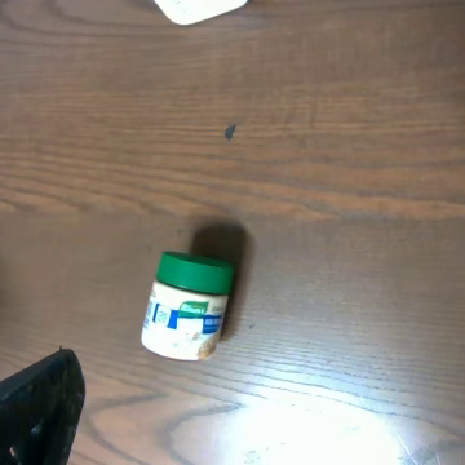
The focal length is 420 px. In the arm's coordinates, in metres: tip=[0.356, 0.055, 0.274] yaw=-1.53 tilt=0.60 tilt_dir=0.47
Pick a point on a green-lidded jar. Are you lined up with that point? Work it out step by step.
Green-lidded jar: pixel (194, 277)
Spot straight below the gripper: (377, 304)
Error right in the picture: about -0.145 m
Error up in the picture: about 0.023 m
Picture right, in the arm's axes = (cos(yaw), sin(yaw)) = (cos(-1.53), sin(-1.53)) = (0.041, -0.999)
Picture up, in the arm's axes = (-sin(yaw), cos(yaw)) = (0.999, 0.041)
Move = error right * picture right + error up * picture up = -0.145 * (0.041, -0.999) + 0.023 * (0.999, 0.041) = (0.017, 0.146) m
Goal = tip + move = (0.356, 0.055) + (0.017, 0.146) = (0.373, 0.201) m
Distance to move = sqrt(0.017^2 + 0.146^2) = 0.147 m
Lined up (within 0.02 m)? 0.147 >= 0.02, so no
